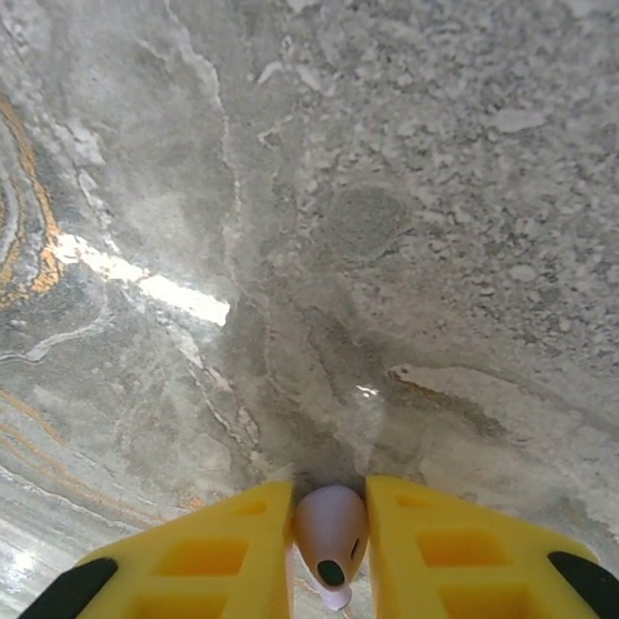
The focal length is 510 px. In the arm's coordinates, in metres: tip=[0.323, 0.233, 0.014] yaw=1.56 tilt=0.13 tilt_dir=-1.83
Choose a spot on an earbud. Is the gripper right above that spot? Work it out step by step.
Earbud: at (330, 516)
Spot straight below the gripper: (331, 500)
Gap right in the image ≈ 0.000 m
Gap up in the image ≈ 0.003 m
Image right, in the arm's axes = (cos(yaw), sin(yaw)) = (cos(1.56), sin(1.56)) = (0.011, 1.000)
Image up, in the arm's axes = (-sin(yaw), cos(yaw)) = (-1.000, 0.011)
Move = gap right * image right + gap up * image up = 0.000 * (0.011, 1.000) + 0.003 * (-1.000, 0.011) = (-0.003, 0.000) m
Goal = tip + move = (0.323, 0.233) + (-0.003, 0.000) = (0.320, 0.233) m
Length of the move = sqrt((-0.003)^2 + 0.000^2) = 0.003 m
Lined up (within 0.02 m)? 0.003 < 0.02, so yes
